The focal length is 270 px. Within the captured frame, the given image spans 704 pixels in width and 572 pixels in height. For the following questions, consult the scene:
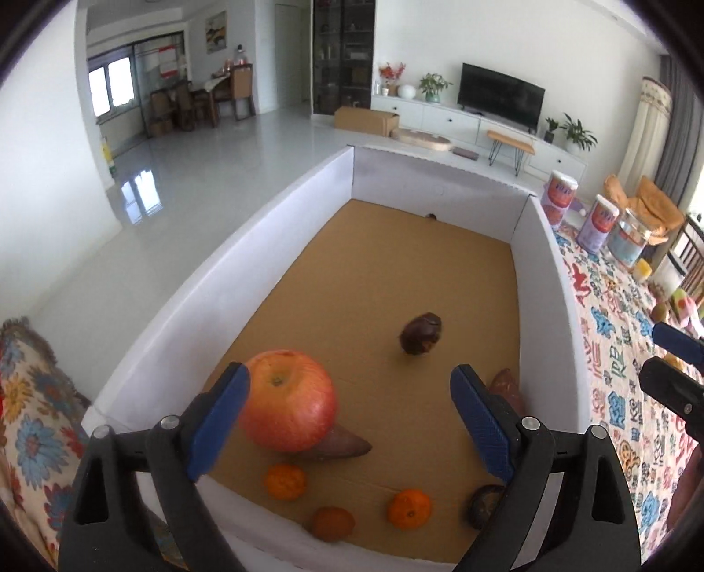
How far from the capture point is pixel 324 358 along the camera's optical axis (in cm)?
24.4

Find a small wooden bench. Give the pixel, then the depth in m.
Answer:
[512, 141], 1.874 m

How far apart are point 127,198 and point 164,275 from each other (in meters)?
1.440

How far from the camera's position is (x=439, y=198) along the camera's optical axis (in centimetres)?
38.2

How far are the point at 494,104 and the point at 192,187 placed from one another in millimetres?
2868

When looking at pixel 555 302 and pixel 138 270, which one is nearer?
pixel 555 302

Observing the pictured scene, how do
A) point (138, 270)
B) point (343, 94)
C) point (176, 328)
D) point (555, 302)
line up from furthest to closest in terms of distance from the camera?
point (343, 94) → point (138, 270) → point (555, 302) → point (176, 328)

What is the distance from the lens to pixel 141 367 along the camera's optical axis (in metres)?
0.137

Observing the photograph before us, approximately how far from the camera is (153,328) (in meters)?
0.150

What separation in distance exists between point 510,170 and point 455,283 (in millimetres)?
2519

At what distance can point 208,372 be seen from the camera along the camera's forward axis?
0.220 meters

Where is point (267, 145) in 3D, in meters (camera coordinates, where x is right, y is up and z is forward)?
(-0.790, 1.422, 2.305)

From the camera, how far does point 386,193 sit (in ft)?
1.355

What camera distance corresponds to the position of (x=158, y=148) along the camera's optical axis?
266.4 centimetres

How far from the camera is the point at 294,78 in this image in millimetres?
2987

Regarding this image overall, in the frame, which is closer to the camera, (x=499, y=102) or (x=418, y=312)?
(x=418, y=312)

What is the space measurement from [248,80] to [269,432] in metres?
4.316

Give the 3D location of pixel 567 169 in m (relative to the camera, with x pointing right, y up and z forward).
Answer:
(2.138, 1.189, 1.795)

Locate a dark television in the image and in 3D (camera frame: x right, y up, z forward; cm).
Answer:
[502,95], at (150.2, 190.7, 180.5)

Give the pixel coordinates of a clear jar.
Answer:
[630, 238]

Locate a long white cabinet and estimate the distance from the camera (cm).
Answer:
[462, 119], 209.9 cm
